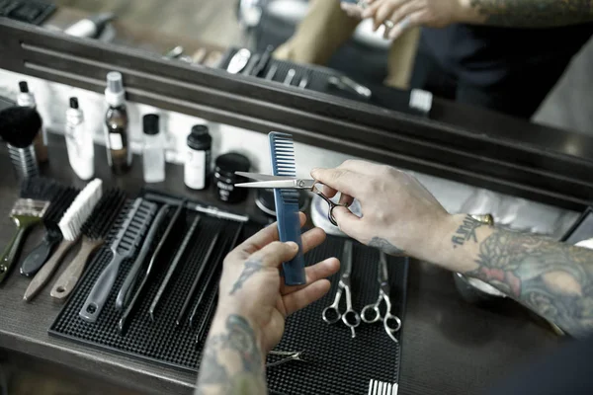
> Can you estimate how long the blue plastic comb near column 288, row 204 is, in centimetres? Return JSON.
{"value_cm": 17}
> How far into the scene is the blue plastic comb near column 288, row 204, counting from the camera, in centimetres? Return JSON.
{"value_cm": 95}
